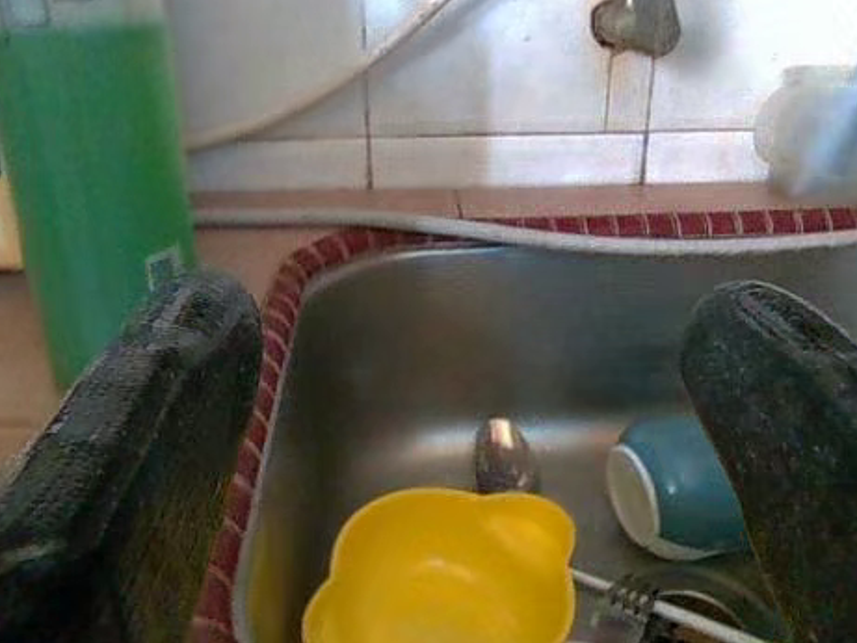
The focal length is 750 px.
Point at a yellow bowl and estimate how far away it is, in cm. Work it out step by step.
Position in the image: (443, 597)
Edge pixels: (311, 598), (575, 598)
Apparent size = 575 - 311 = 264 px
Actual size: about 11.0 cm
Distance = focal length * actual size / apparent size = 750 * 11.0 / 264 = 31.2 cm
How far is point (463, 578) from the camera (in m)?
0.345
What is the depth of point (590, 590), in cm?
38.5
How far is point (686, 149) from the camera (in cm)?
51.2
